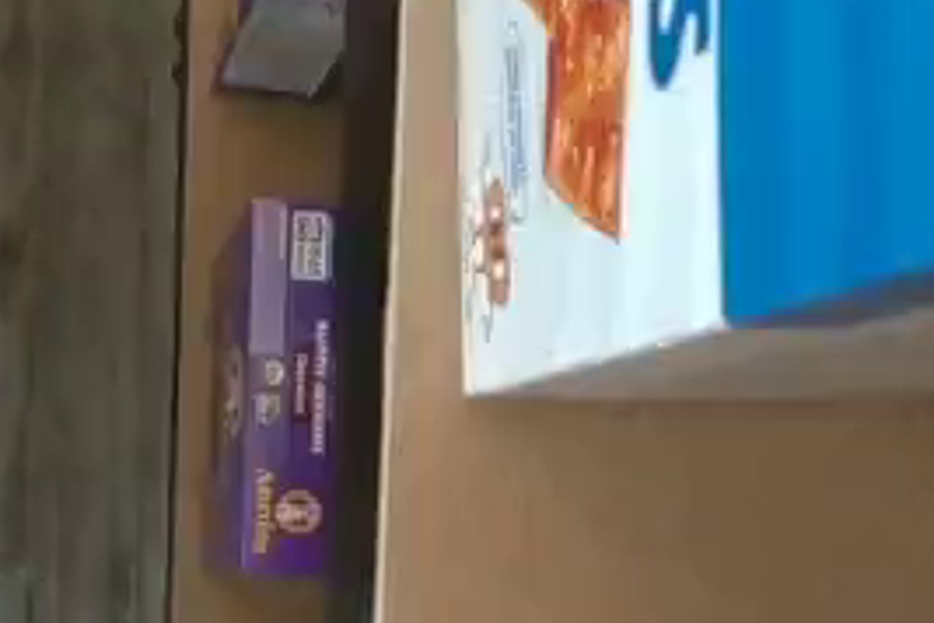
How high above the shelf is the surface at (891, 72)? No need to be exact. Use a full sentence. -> The surface at (891, 72) is 17 cm above the shelf.
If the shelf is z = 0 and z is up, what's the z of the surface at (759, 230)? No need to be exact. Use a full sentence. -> Relative to the shelf, the height of the surface at (759, 230) is 14 cm.
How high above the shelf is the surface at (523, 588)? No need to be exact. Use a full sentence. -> The surface at (523, 588) is 0 cm above the shelf.
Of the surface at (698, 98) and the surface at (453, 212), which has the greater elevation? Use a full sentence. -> The one that's higher is the surface at (698, 98).
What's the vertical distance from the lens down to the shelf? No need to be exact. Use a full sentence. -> The lens's height over the shelf is 32 cm.
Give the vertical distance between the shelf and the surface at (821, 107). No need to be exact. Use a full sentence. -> The surface at (821, 107) is 16 cm above the shelf.
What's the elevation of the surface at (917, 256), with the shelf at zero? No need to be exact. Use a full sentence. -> The surface at (917, 256) is 18 cm above the shelf.
